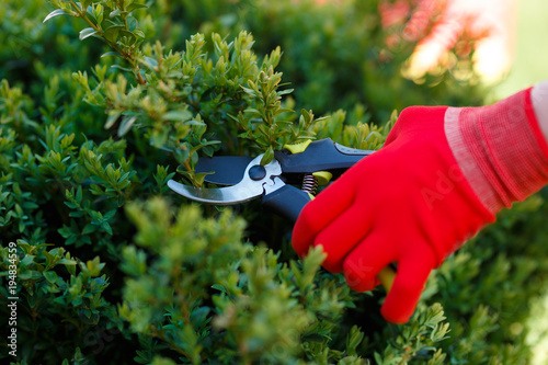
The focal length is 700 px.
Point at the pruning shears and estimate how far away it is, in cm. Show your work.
Pixel: (277, 180)
Edges: (170, 180), (374, 151)
Apparent span = √((374 − 170)² + (180 − 151)²) = 206 px
Physical span ≈ 13.5 cm
Depth = focal length × physical span ÷ apparent span = 700 × 13.5 ÷ 206 = 45.9 cm
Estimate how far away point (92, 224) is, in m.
0.467
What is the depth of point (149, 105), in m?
0.387
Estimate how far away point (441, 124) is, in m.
0.436
